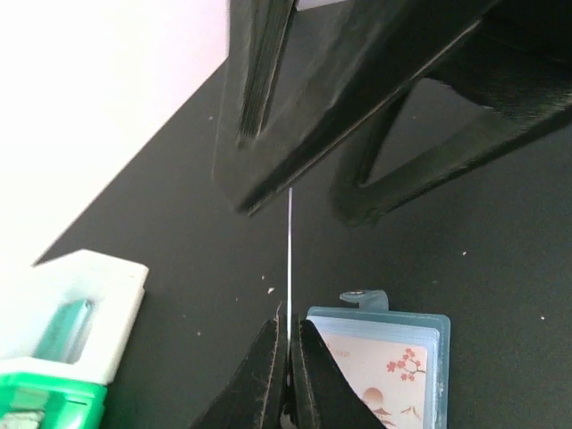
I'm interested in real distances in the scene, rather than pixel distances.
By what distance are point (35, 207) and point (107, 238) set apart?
176 mm

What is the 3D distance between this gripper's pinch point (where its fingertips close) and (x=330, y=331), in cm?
16.2

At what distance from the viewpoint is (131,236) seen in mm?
490

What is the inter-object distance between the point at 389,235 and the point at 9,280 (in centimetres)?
43.3

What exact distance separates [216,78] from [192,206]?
35.9cm

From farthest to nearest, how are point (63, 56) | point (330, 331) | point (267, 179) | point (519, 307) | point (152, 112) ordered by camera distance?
point (152, 112) → point (63, 56) → point (330, 331) → point (519, 307) → point (267, 179)

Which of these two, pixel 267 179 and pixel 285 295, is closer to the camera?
pixel 267 179

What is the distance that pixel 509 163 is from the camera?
0.271 m

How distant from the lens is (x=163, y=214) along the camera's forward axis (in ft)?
1.583

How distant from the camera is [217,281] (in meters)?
0.351

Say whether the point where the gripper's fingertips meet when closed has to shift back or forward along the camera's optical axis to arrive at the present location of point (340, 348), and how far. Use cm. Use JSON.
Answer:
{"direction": "forward", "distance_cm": 14.0}

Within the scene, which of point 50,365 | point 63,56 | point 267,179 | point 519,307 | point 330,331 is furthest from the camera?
point 63,56

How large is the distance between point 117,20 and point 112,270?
0.463 metres

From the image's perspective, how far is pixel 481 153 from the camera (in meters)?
0.102

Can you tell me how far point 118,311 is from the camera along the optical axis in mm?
341

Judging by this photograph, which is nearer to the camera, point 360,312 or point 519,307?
point 519,307

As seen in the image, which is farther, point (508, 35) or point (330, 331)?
point (330, 331)

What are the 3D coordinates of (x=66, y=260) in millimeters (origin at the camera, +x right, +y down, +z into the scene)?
(-236, 46, 372)

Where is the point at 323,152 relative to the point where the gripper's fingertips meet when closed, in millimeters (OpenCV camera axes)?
(7, -46, -25)

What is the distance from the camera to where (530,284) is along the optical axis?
0.215 meters

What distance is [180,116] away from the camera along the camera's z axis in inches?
26.28

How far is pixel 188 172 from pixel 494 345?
43.9 cm

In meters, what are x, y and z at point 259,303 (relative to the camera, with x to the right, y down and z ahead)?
(-0.024, 0.076, 0.309)

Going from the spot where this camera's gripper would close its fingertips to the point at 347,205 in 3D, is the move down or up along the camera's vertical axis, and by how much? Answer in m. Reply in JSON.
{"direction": "up", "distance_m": 0.038}

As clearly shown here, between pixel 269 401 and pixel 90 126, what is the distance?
2.221 feet

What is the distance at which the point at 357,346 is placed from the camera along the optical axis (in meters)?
0.231

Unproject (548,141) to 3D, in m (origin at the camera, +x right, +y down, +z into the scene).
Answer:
(0.201, -0.058, 0.266)
